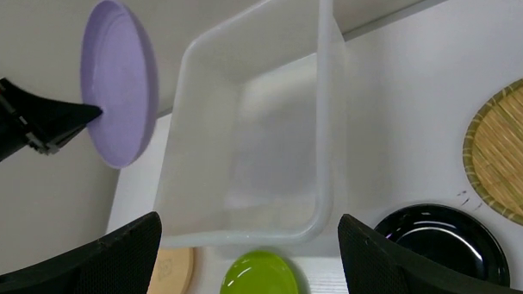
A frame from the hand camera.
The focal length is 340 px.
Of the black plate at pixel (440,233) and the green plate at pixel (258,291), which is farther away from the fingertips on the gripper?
the green plate
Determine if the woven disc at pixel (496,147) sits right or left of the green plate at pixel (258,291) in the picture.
right
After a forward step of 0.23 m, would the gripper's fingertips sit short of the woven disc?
no
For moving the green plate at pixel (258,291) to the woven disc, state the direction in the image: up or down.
up
